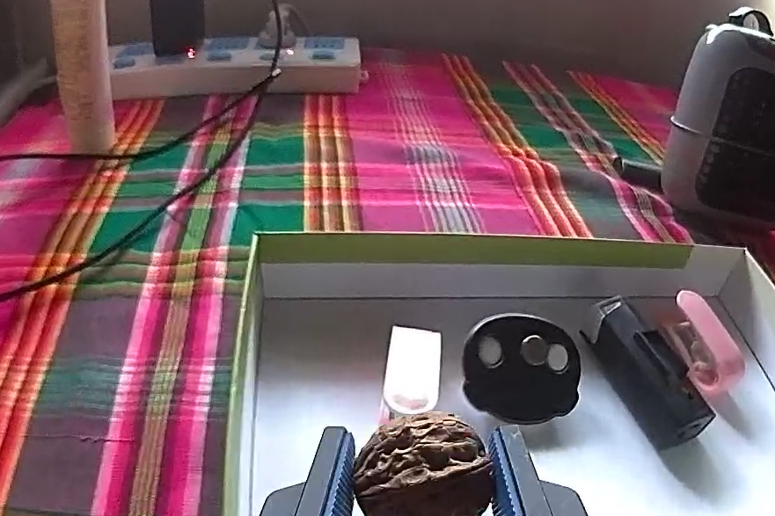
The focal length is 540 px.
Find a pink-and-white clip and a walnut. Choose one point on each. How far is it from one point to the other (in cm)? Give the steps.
Pink-and-white clip: at (413, 367), depth ≈ 18.0 cm
Walnut: at (423, 487), depth ≈ 10.4 cm
Difference across the image ≈ 1.6 cm
Depth difference = 18.0 - 10.4 = 7.6 cm
Distance = sqrt(difference across the image^2 + depth difference^2) = sqrt(1.6^2 + 7.6^2) = 7.8 cm
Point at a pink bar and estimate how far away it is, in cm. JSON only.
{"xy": [712, 345], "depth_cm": 20.8}
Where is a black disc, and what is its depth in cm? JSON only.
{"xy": [522, 367], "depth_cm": 19.4}
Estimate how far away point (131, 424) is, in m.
0.175
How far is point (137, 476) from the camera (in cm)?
16.0
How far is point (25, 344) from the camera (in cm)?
18.9
